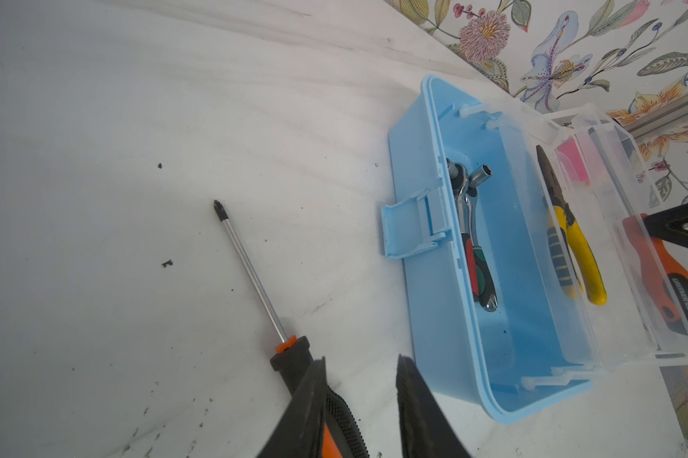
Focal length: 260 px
- From the camera's spot, on which side of the black-handled screwdriver located at (345, 449) should I tell someone to look for the yellow-handled pliers located at (575, 237), right or left?
- Right.
- If this photo were mirrored left-to-right, would the black-handled screwdriver located at (345, 449) then appear to the right of the yellow-handled pliers located at (575, 237)?
- Yes.
- Suppose a leash fixed at the camera lets a toy go as far as the black-handled screwdriver located at (345, 449) at most. Could the toy get to the yellow-handled pliers located at (575, 237)?
- No.
- To get the black-handled screwdriver located at (345, 449) sharp after focusing on the yellow-handled pliers located at (575, 237), would the focus have to move closer in?
- Yes.
